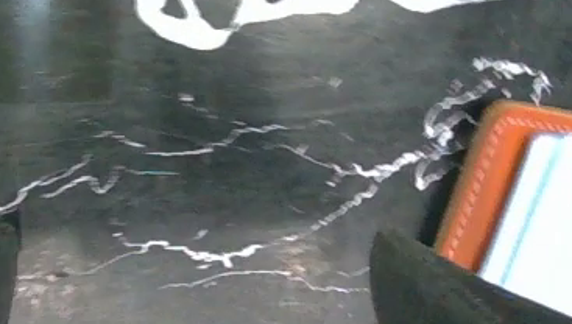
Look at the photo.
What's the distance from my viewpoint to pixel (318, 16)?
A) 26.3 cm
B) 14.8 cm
B
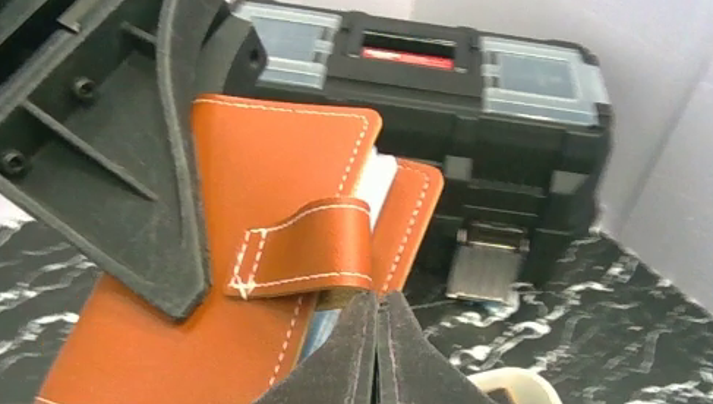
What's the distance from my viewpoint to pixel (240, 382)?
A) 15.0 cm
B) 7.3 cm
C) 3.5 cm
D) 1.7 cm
A
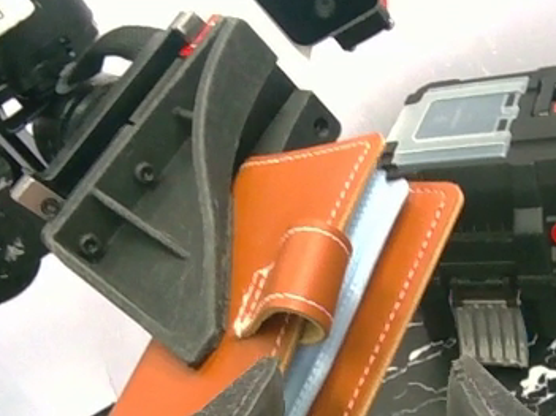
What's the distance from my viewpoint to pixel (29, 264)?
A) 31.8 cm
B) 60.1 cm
A
